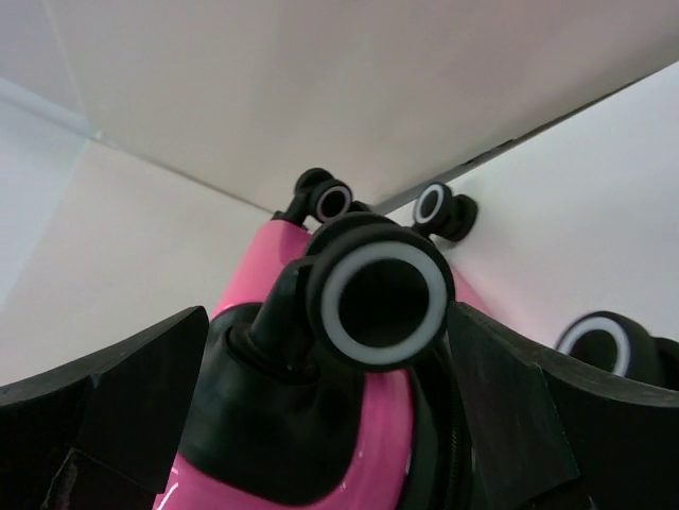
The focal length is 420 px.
Is point x=141, y=233 further back in the scene than point x=657, y=395?
Answer: yep
Given point x=193, y=15 and point x=158, y=363, return the one farther from the camera. Answer in a sentence.
Answer: Point x=193, y=15 lies farther out.
Could you estimate how far point x=271, y=197 is from the camera? Tell me briefly.
Answer: Somewhere near 89.5 cm.
From this vantage point, how far off is point x=602, y=419? Answer in a sentence.
Answer: The camera is 6.1 cm from point x=602, y=419.
